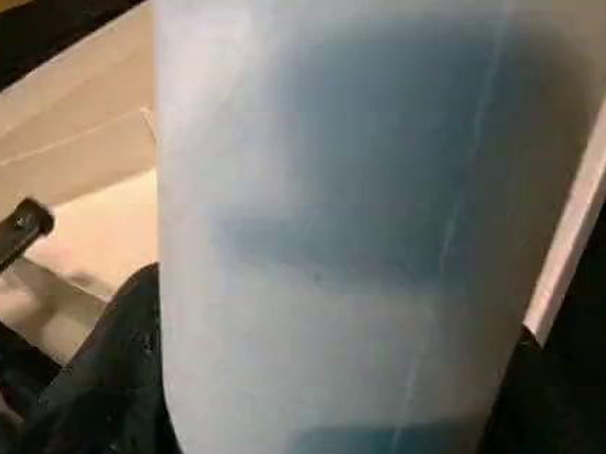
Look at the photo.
Query: So how far away from us is the leg seen at (370, 191) in this picture (cm)? No need to be exact. Leave out the unit.
Result: 5
Query: How far does the spot at pixel (467, 331) lie from the point of view of this shot (cm)? No need to be exact. Leave out the unit.
Result: 6
Query: Give me the depth of the spot at pixel (437, 161). Measure in cm. No need to be exact. Leave out the unit.
Result: 5
Query: In three-dimensional space, how far apart are the leg seen at (370, 191) and the spot at pixel (300, 265) (cm)? No need to be exact. Leave out the unit.
Result: 1
Query: what is distance of the spot at pixel (330, 135) to the camera
Measure in cm. No need to be exact. Leave out the unit.
Result: 5
Query: Depth to the spot at pixel (300, 265), please. Measure in cm. No need to be exact. Leave out the unit.
Result: 5
Query: Please tell me the depth of the spot at pixel (474, 255) as seen from the camera. Measure in cm. No need to be exact. Leave out the unit.
Result: 5
Query: Under 10 centimetres from the camera, the spot at pixel (106, 395)? Return a boolean.
Result: True
